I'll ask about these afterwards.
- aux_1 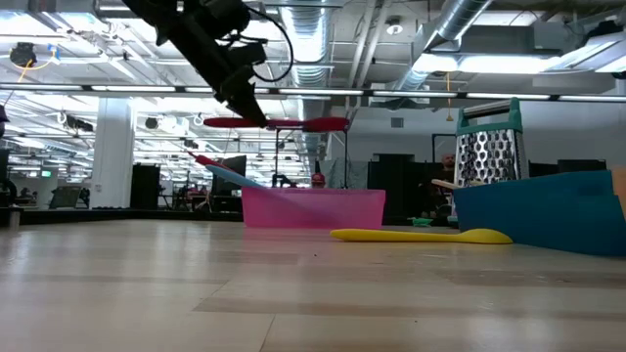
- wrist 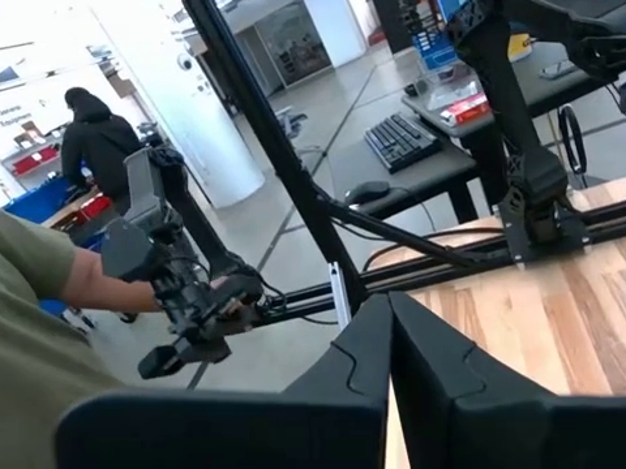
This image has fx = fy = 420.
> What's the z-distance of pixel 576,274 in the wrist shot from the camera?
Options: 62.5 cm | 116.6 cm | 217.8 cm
62.5 cm
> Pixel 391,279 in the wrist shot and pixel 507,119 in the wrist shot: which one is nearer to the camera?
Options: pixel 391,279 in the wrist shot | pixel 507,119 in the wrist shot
pixel 507,119 in the wrist shot
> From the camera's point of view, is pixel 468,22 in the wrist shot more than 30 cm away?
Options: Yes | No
Yes
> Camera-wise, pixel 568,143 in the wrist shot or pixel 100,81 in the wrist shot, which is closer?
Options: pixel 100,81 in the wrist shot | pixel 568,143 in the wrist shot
pixel 568,143 in the wrist shot
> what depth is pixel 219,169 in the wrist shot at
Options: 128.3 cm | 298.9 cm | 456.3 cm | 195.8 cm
456.3 cm
